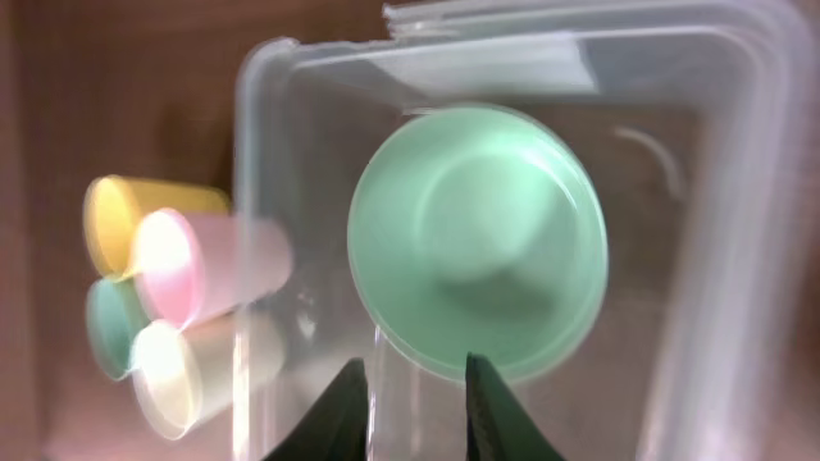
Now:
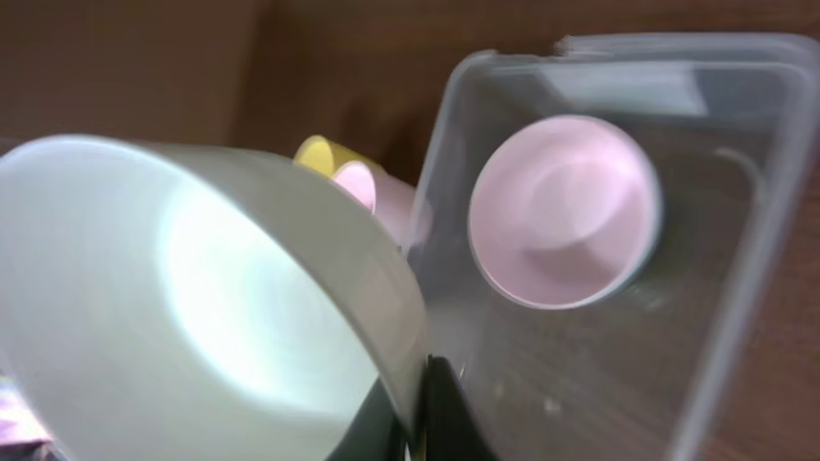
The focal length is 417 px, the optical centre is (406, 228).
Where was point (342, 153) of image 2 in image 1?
[152, 189]
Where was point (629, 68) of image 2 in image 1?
[494, 44]
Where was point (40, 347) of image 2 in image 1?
out of view
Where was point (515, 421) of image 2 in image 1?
out of view
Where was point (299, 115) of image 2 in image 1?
[107, 132]
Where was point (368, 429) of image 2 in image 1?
on the gripper
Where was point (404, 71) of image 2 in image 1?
[219, 60]
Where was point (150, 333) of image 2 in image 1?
out of view
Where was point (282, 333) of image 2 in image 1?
out of view
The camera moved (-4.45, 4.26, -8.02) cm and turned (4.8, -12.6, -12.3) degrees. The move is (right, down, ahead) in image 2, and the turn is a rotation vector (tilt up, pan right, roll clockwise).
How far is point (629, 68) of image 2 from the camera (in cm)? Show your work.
Same point in image 1: (494, 44)
Lens distortion: small
With the camera's turn undone = (494, 44) rotated by (-4.8, 12.6, 12.3) degrees = (628, 105)
Disparity in y = 105 - 68 = 37 px
Pixels from centre = 105 - 228 = -123 px
Depth = (focal length * move down - pixels from centre * move ahead) / disparity = (417 * 4.26 - (-123) * (-8.02)) / 37 = (1776.42 - 986.46) / 37 = 789.96 / 37 = 21.4 cm
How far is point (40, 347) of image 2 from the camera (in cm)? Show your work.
Same point in image 1: out of view, so can't triangulate
Depth by eye ≈ 12.0 cm
